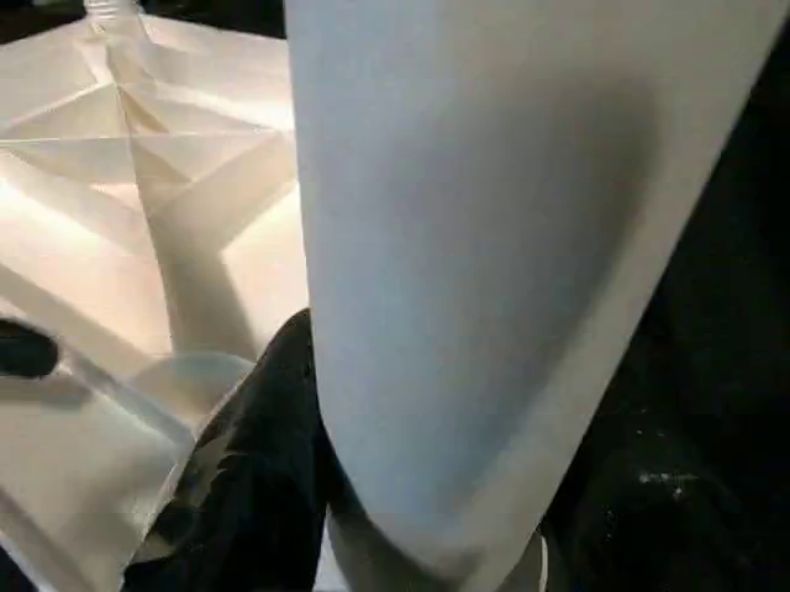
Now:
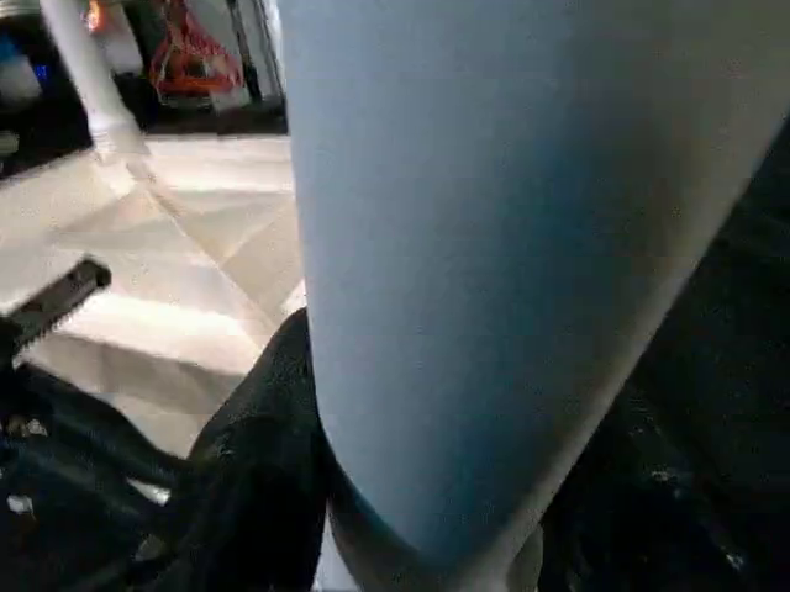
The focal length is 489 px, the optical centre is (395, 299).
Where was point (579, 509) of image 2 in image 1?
on the gripper
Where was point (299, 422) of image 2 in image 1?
on the gripper
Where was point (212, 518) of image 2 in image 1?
on the gripper
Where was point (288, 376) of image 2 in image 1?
on the gripper
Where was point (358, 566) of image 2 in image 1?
on the gripper
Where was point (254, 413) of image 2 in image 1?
on the gripper
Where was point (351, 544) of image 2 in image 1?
on the gripper
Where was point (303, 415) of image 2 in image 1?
on the gripper
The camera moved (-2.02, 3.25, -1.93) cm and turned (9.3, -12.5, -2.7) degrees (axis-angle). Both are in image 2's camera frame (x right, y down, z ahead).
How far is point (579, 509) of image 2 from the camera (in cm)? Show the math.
Match in image 1: it moves with the camera, so can't triangulate
Depth ~ 7.0 cm
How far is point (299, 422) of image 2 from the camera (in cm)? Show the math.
Match in image 1: it moves with the camera, so can't triangulate
Depth ~ 7.5 cm
